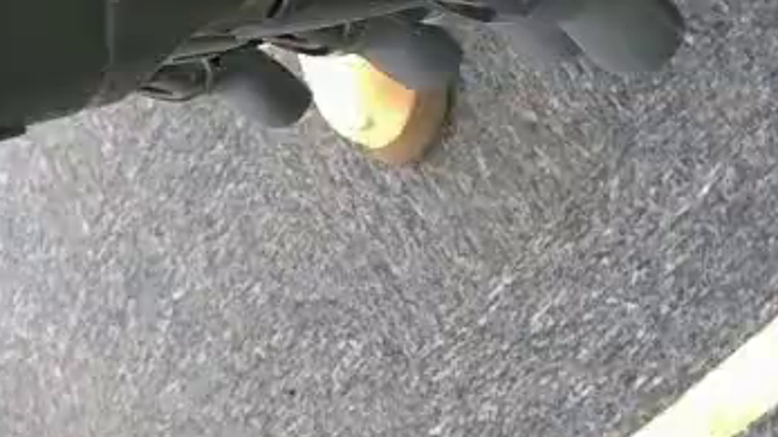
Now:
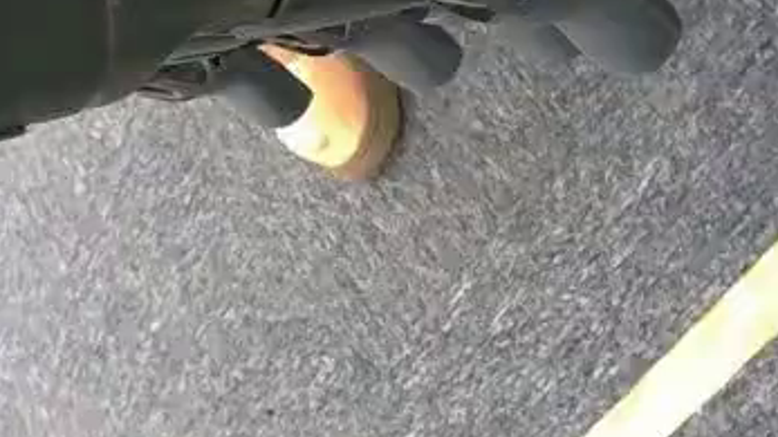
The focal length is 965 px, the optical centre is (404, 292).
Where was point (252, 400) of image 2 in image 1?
[273, 377]
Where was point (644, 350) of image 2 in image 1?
[691, 363]
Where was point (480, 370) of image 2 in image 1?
[515, 368]
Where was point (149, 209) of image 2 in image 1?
[178, 175]
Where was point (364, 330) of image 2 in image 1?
[395, 317]
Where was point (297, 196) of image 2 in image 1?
[333, 173]
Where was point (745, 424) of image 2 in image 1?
out of view
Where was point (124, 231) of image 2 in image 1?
[151, 196]
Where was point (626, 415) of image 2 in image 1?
[667, 427]
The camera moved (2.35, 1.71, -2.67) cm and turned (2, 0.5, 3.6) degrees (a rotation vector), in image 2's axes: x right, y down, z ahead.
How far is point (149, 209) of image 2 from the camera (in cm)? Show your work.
In image 1: (178, 175)
Lens distortion: small
Corrected for the turn = (178, 175) rotated by (-2, -0.5, -3.6) degrees = (164, 223)
Parallax in x = 164 - 149 = 15 px
Pixels from centre = 164 - 404 = -240 px
Depth = (focal length * move right - pixels from centre * move ahead) / parallax = (965 * 2.35 - (-240) * (-2.67)) / 15 = (2267.75 - 640.8) / 15 = 1626.95 / 15 = 108.5 cm
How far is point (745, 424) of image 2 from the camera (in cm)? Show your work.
In image 1: out of view, so can't triangulate
Depth ~ 63.0 cm
